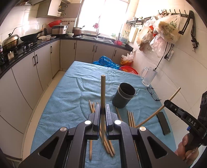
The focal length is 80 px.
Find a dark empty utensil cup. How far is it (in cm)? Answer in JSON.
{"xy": [123, 95], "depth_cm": 31.4}
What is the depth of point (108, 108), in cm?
11.1
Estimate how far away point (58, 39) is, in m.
1.127
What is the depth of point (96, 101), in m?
0.366
